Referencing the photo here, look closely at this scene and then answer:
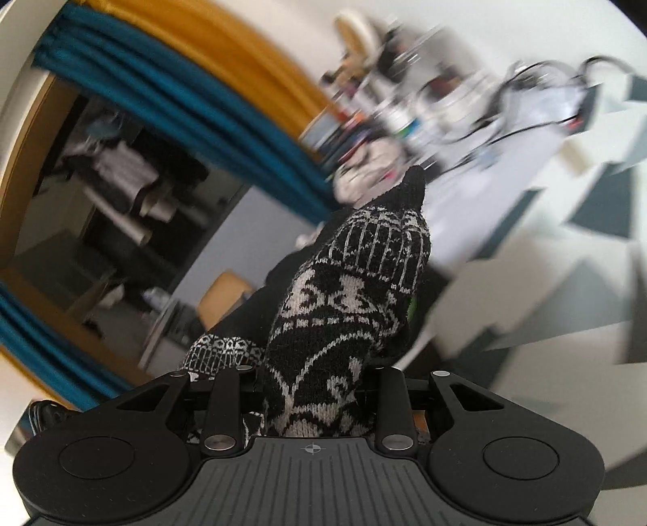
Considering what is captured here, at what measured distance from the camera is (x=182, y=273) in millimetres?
3061

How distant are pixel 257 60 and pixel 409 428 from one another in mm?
1446

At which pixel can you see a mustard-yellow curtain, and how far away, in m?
(227, 45), 1.021 m

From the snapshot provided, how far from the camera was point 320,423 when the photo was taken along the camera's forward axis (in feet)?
0.253

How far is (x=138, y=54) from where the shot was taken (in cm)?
98.8

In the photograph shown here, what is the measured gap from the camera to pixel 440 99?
2.121 ft

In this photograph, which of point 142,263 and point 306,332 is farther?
point 142,263

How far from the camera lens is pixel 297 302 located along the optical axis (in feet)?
0.291

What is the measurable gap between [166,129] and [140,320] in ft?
8.276

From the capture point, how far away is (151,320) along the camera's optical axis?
3.146 meters

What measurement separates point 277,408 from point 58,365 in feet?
5.887

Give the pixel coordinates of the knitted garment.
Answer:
(352, 291)

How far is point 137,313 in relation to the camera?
3.092m

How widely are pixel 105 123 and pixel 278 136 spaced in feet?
5.122

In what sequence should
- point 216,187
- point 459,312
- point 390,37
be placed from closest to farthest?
point 459,312 < point 390,37 < point 216,187

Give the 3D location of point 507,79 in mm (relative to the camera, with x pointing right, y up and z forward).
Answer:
(500, 515, 503)

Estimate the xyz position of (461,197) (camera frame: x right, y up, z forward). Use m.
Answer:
(0.292, 0.165, 0.510)

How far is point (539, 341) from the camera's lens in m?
0.237

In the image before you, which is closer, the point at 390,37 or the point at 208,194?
the point at 390,37
